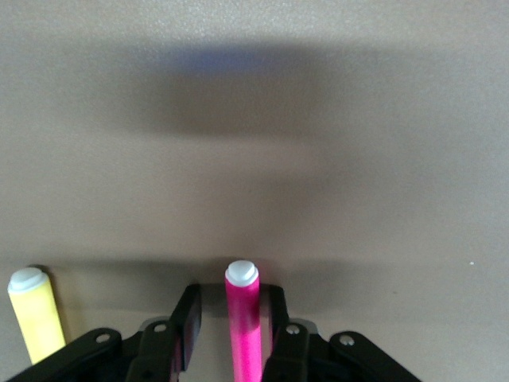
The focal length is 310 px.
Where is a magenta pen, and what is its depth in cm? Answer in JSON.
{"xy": [242, 318], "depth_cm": 14.5}
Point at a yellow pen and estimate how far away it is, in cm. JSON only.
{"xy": [36, 314], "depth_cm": 14.7}
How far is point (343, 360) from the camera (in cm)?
10.1
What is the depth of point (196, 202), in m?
0.14
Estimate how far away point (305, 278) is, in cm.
15.2
